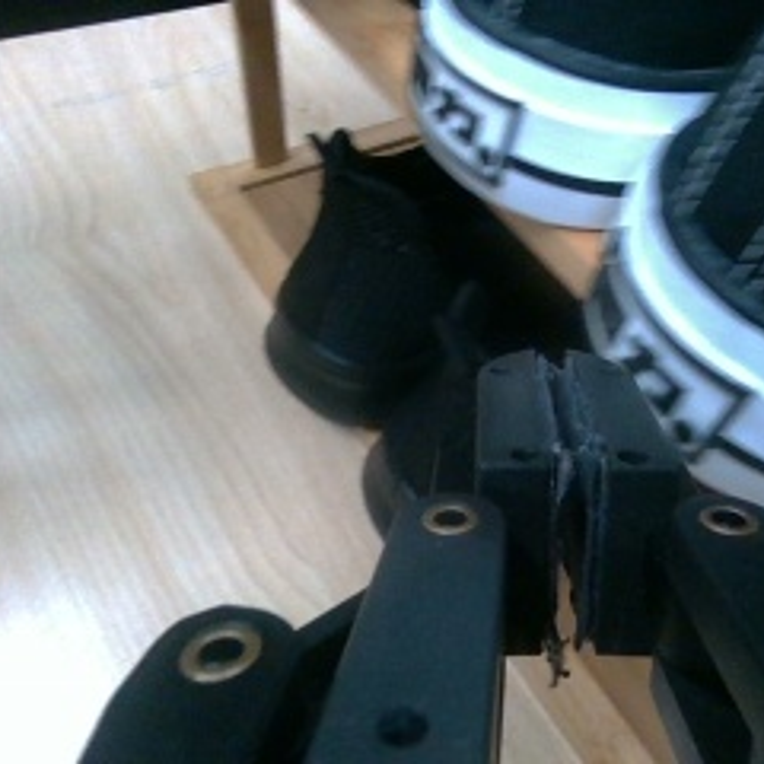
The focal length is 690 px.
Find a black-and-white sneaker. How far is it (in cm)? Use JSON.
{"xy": [561, 84], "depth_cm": 11.6}
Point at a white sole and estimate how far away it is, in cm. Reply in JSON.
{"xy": [542, 135], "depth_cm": 12.2}
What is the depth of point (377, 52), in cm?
16.9
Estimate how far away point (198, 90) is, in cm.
45.1
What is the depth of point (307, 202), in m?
0.396
